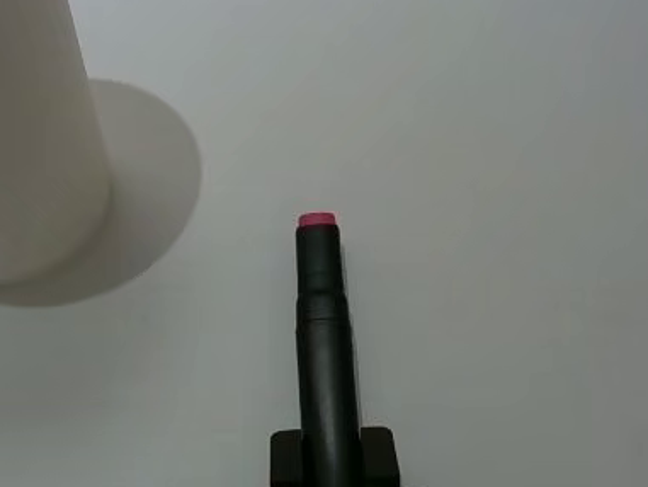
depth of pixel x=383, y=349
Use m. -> roughly 0.203 m
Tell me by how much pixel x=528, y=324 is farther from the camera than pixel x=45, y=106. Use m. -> roughly 0.044 m
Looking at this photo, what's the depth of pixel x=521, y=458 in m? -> roughly 0.188 m
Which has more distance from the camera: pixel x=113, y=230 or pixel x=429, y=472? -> pixel x=113, y=230
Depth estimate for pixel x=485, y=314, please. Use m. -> roughly 0.209 m
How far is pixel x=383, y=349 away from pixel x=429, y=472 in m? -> roughly 0.038 m
